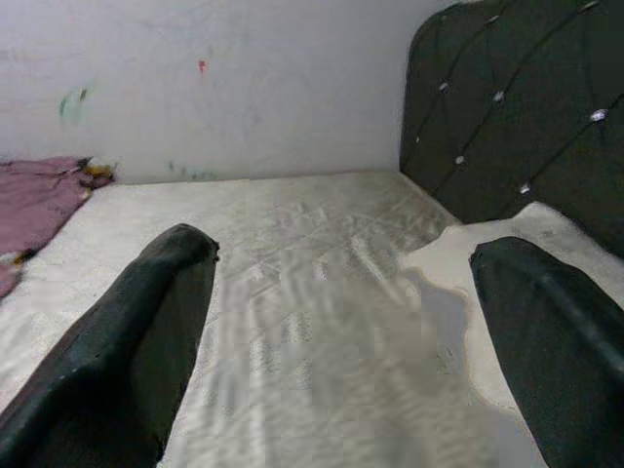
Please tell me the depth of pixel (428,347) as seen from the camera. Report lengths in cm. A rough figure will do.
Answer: Estimated at 69 centimetres.
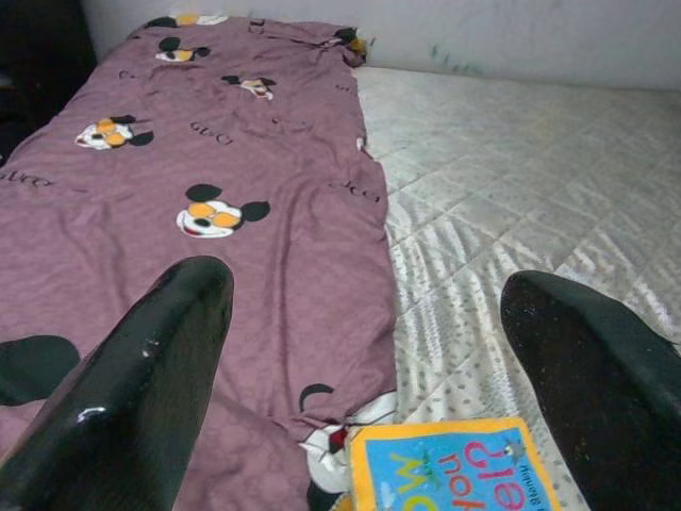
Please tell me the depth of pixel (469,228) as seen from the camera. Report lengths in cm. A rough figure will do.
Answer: Estimated at 70 centimetres.
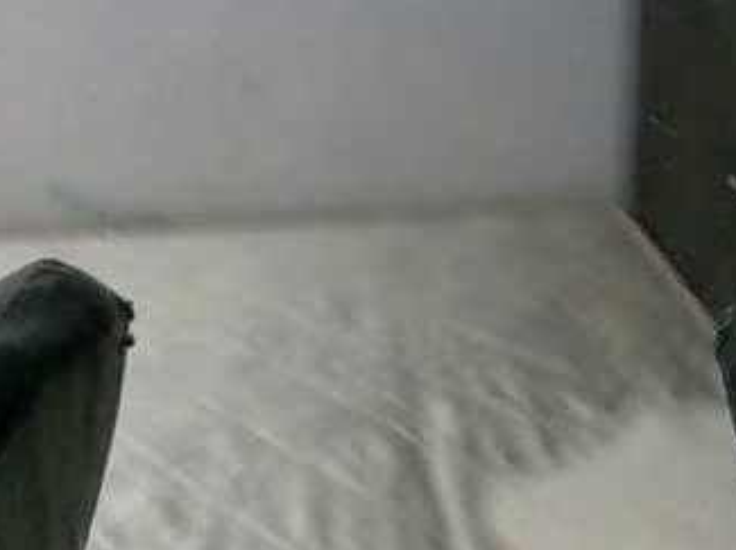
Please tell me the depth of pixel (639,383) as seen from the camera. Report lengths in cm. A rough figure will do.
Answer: Estimated at 93 centimetres.
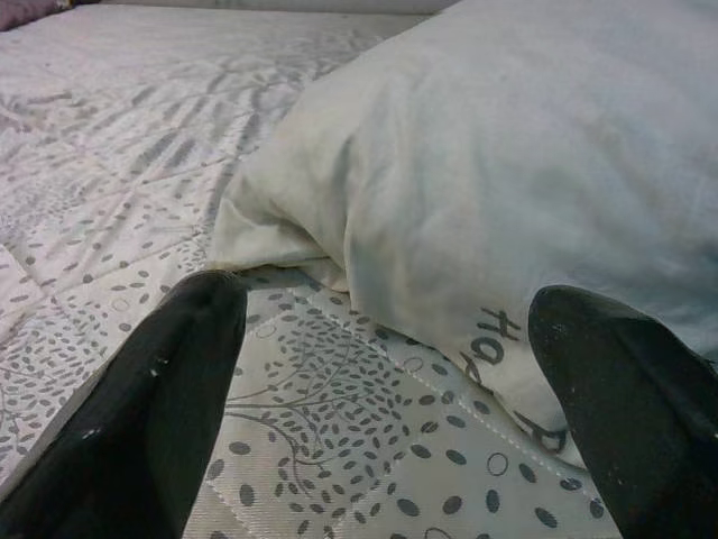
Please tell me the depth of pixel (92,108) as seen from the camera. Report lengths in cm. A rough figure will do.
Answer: Estimated at 54 centimetres.
